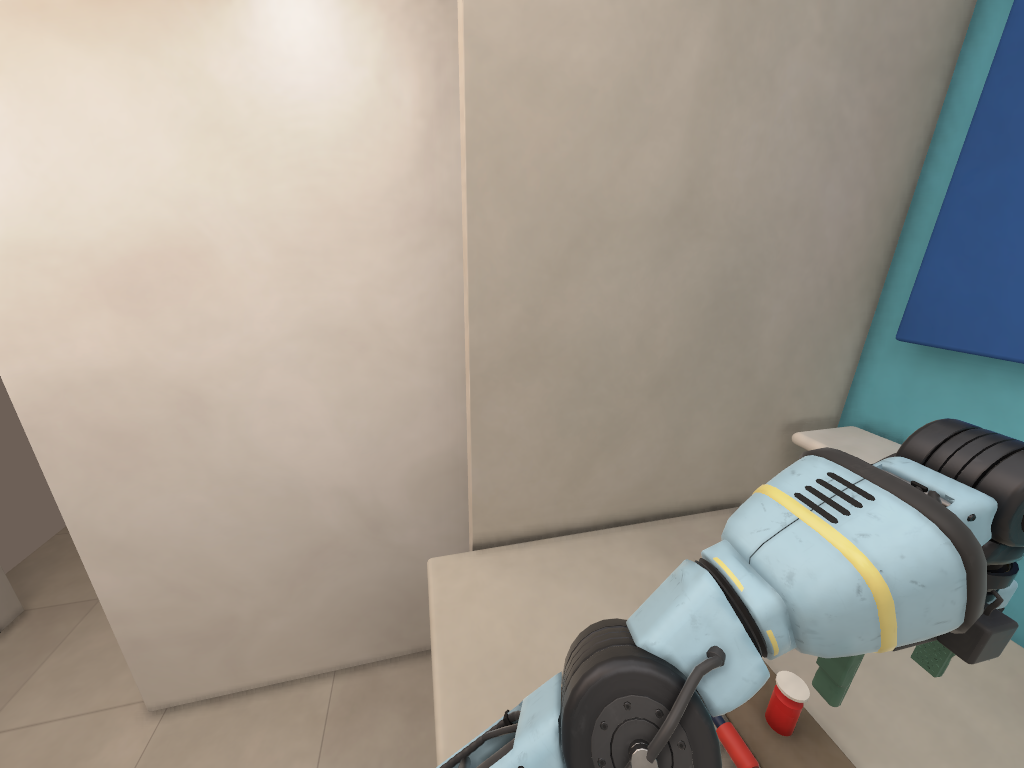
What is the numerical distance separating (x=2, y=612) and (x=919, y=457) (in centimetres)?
266.4

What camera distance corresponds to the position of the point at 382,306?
3.225 feet

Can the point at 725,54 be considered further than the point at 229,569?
No

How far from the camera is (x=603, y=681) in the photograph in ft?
0.788

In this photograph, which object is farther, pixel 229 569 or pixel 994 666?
pixel 229 569

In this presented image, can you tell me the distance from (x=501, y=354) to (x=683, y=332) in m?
0.433

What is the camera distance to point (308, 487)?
3.579 ft

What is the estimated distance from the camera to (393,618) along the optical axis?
1317 mm

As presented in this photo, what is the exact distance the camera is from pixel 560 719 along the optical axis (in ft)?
0.865

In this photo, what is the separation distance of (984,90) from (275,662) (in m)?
2.317

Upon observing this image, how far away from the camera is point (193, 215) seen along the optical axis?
2.720 feet

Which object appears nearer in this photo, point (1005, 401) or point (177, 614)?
point (1005, 401)

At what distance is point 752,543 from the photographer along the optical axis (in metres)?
0.269

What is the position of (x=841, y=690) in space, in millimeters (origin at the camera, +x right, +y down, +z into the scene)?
(281, 262, 323)

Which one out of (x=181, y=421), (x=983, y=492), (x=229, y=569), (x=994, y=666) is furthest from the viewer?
(x=229, y=569)

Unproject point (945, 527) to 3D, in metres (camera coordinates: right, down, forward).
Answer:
(0.251, 0.083, 0.219)

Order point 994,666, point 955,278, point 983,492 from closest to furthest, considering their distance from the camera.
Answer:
point 983,492
point 994,666
point 955,278

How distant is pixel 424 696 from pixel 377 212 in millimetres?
1493

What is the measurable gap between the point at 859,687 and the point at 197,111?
64.28 inches

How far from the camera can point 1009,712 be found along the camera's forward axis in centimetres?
60.5

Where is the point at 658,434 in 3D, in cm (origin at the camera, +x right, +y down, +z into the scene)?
(37.0, 12.8, 95.7)

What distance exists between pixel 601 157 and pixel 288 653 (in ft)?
5.554

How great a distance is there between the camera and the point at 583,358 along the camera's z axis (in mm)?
837
